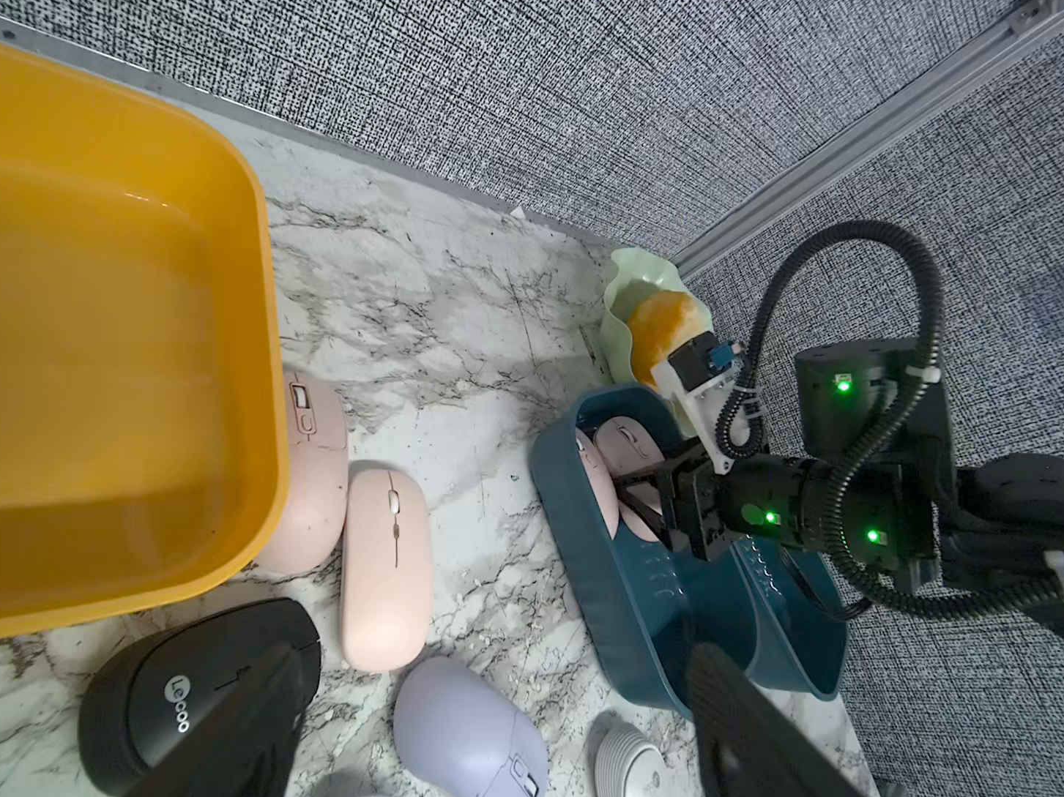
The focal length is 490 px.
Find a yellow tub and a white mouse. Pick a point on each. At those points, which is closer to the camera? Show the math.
Yellow tub: at (28, 466), depth ~ 22.0 cm
White mouse: at (594, 463), depth ~ 38.5 cm
Comparison: 22.0 < 38.5
Answer: yellow tub
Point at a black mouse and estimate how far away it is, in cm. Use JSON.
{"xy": [165, 680], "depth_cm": 20.1}
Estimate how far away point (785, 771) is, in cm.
6.3
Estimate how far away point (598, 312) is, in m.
0.581
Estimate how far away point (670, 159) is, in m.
0.602
